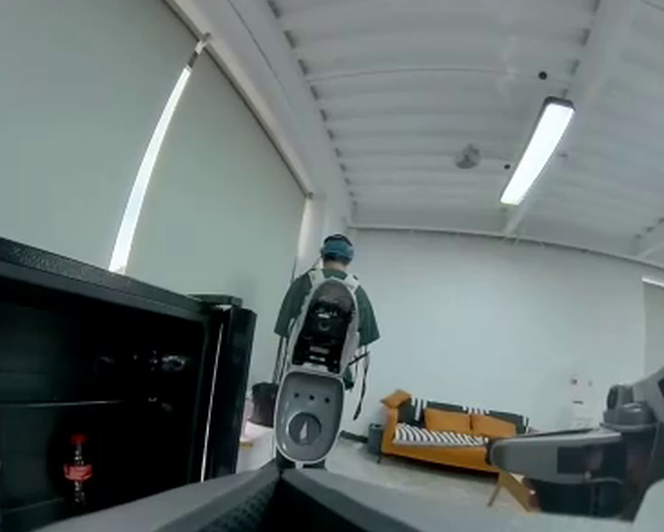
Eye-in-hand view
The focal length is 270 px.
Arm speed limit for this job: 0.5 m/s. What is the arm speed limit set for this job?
0.5 m/s
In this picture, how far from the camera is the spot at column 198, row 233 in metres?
1.34
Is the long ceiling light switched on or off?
The ceiling light is switched on.
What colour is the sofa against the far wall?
The sofa is orange.
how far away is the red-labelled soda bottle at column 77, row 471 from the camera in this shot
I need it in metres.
0.27
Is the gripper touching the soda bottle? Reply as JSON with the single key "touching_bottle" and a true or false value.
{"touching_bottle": false}
